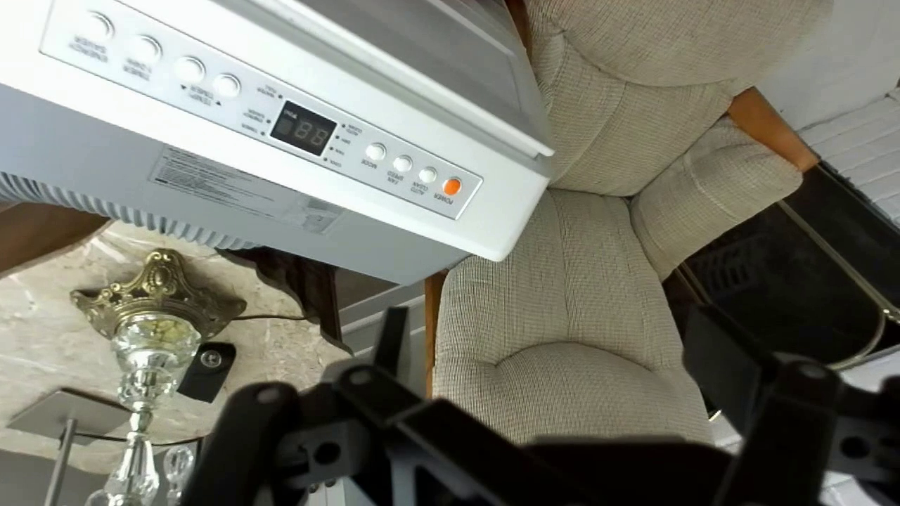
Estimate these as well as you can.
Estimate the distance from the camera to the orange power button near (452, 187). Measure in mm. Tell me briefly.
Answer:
449mm or so.
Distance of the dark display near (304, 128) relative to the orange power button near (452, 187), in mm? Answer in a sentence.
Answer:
It comes to 135mm.
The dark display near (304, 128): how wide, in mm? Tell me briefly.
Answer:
38mm, roughly.
